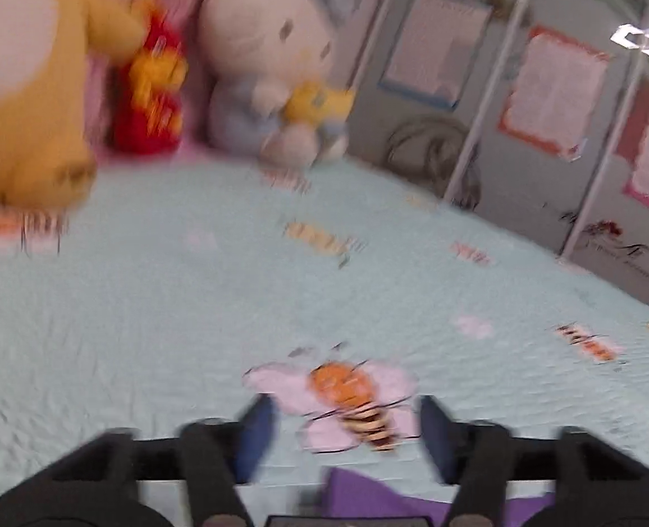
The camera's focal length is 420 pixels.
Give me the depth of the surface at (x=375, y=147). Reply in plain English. Along the camera's viewing axis, the surface at (x=375, y=147) is 2.16 meters out.
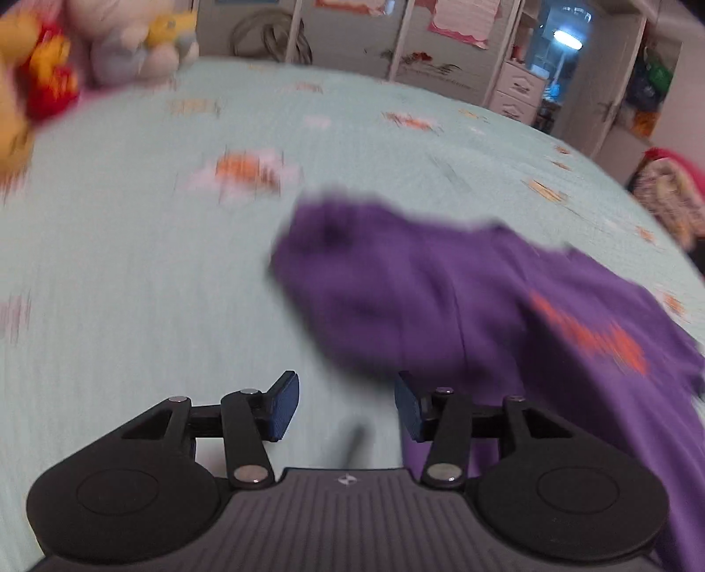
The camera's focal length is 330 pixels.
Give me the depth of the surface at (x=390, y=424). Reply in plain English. Along the camera's viewing axis, the surface at (x=390, y=424) is 0.18 meters out.
